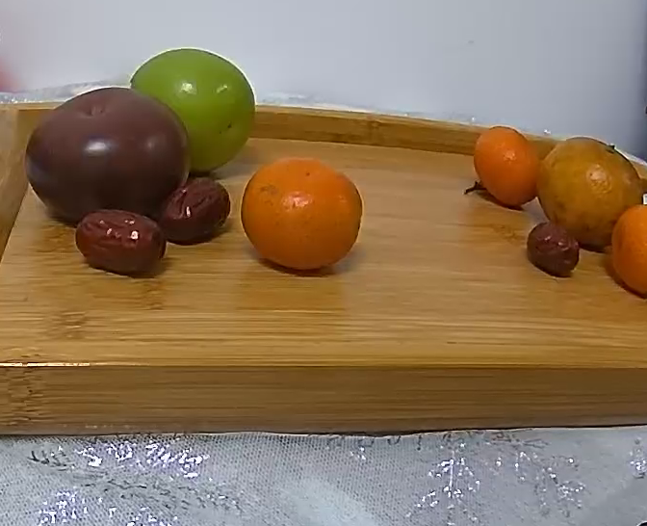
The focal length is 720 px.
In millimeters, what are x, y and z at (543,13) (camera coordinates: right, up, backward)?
(252, 277, -737)

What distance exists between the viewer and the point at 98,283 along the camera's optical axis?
23.1 cm

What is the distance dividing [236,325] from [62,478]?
0.256 ft

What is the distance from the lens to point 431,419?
19.4 centimetres

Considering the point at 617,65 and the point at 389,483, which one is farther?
the point at 617,65

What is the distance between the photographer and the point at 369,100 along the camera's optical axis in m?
0.73

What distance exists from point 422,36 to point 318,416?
0.61m

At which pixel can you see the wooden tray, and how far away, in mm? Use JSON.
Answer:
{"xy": [344, 383], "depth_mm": 180}

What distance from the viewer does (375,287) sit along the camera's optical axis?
0.26 m

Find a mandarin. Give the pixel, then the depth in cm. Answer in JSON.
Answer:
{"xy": [302, 215], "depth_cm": 24.4}

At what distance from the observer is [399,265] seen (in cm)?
27.7

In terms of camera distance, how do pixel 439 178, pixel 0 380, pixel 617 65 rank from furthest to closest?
pixel 617 65, pixel 439 178, pixel 0 380

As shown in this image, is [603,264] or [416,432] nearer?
[416,432]

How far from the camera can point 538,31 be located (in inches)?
29.34

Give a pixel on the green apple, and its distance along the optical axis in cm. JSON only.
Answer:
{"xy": [196, 104], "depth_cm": 30.8}

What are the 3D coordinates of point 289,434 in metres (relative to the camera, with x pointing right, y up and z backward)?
(-0.009, -0.045, -0.187)

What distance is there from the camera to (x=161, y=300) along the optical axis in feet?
0.75

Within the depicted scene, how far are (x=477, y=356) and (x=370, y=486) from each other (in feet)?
0.15

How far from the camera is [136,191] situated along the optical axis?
25.9 centimetres

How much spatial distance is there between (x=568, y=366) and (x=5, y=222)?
208 mm
